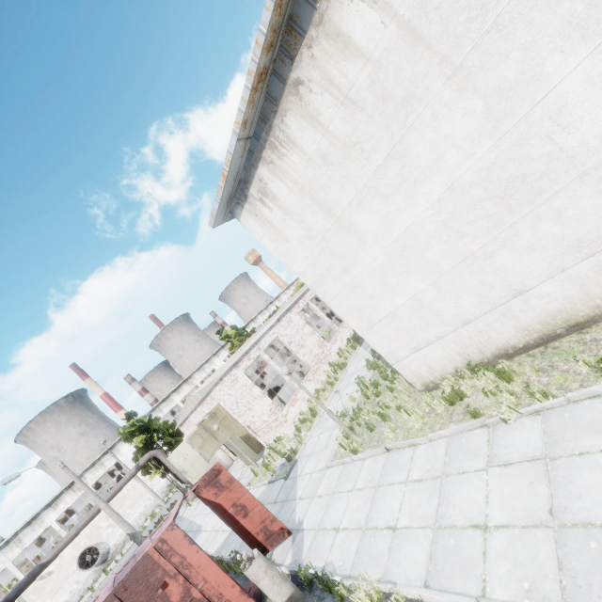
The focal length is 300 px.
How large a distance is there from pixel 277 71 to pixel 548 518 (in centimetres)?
909

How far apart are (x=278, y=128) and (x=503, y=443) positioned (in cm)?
802

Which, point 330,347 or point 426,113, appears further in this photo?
point 330,347

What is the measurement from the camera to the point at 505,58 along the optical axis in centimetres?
472

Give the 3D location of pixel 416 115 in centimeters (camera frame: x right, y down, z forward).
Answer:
(216, -348, 564)

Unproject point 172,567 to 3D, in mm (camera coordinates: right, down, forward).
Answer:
(-3054, 6343, 7160)

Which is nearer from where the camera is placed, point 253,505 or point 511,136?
point 511,136

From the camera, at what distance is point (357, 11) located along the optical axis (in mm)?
5297

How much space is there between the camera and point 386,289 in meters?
7.79

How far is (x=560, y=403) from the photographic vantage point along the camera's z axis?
17.0ft

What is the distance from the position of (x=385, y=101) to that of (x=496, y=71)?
1.79 metres

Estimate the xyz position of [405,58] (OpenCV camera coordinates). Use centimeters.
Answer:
(185, -427, 530)

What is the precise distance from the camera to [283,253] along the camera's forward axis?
884cm

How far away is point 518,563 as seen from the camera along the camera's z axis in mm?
4016

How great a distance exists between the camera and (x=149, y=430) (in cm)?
2733

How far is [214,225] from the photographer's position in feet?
29.2

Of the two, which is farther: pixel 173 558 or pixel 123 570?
pixel 123 570

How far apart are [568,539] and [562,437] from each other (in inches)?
59.9

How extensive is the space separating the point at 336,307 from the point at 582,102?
627cm

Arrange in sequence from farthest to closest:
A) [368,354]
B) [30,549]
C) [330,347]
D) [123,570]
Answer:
1. [30,549]
2. [330,347]
3. [368,354]
4. [123,570]

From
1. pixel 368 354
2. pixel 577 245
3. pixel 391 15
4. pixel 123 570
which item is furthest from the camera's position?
pixel 368 354

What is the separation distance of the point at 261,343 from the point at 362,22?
15.8 meters

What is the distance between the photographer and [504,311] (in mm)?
6641
